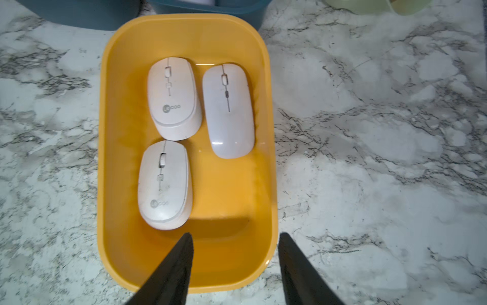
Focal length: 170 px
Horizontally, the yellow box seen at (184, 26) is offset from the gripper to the left.
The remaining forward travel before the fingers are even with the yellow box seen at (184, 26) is 0.141 meters.
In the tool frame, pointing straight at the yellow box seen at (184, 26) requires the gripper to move up.
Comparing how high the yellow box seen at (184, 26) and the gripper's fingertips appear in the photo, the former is higher.
